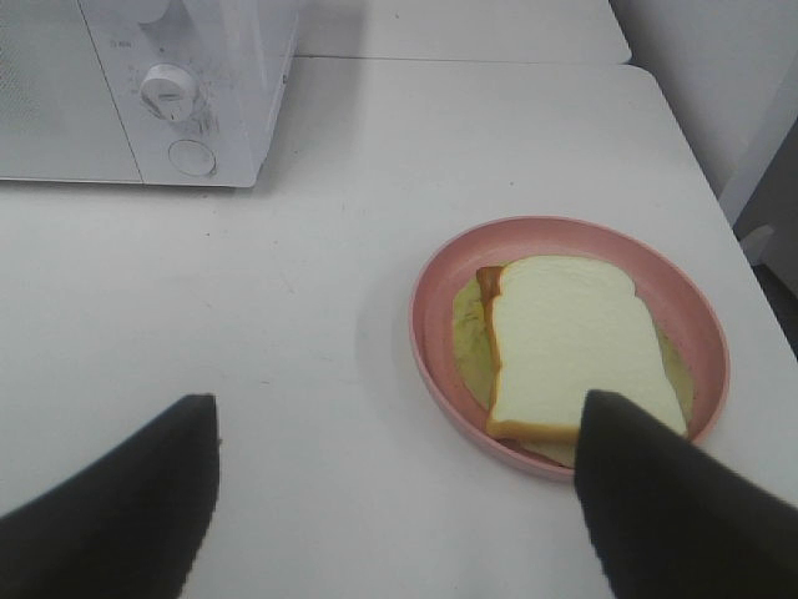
130 millimetres forward along the gripper axis — would that still leave it short of the pink plate seen at (437,281)? Write 1 for yes and 0 for no.
Answer: 1
In gripper-forward terms, how far away is the sandwich seen at (567,351) from the tips? Roughly is fine. Don't use digits.
Answer: two hundred eighteen millimetres
Need the left-right offset of the pink plate seen at (437,281) wrt the fingertips. Roughly is fine. Don't use digits.
Answer: thirty-three millimetres right
Is the sandwich seen at (567,351) on the gripper's right or left side?
Answer: right
